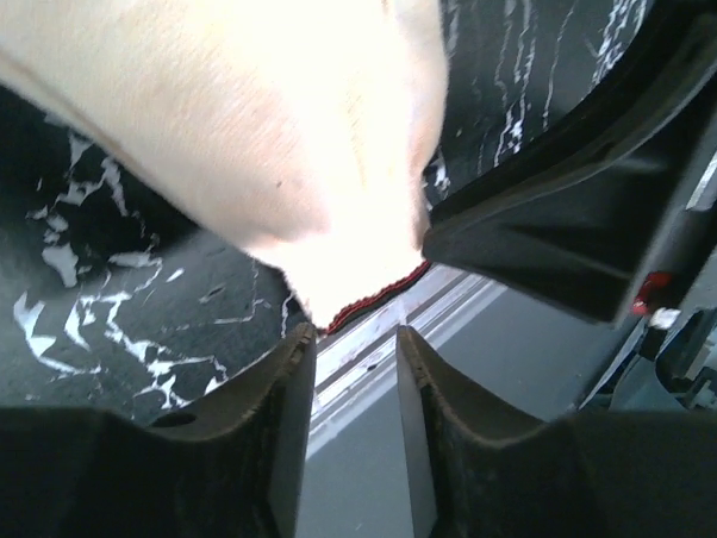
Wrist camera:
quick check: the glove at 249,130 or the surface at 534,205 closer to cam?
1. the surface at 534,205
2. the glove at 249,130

2. the glove at 249,130

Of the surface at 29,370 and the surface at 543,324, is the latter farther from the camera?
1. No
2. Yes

2. Yes

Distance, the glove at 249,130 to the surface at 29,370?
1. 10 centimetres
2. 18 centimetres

1. 10 centimetres

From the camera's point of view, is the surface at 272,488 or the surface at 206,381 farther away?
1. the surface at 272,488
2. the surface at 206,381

2. the surface at 206,381

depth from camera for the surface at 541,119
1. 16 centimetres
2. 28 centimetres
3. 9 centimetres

2. 28 centimetres

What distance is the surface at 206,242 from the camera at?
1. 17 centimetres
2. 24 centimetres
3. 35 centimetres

1. 17 centimetres

